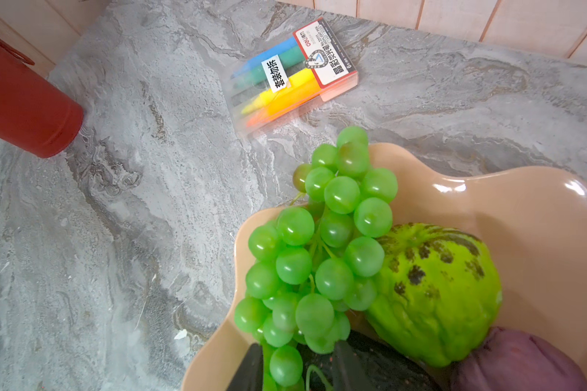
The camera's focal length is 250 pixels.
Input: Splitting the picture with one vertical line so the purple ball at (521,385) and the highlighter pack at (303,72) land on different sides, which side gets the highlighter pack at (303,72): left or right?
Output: Left
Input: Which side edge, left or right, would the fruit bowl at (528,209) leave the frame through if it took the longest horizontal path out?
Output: Left
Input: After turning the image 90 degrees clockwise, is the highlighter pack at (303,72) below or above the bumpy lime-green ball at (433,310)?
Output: Above
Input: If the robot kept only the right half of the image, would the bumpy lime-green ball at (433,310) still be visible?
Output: Yes
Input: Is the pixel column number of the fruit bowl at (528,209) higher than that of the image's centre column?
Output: Yes
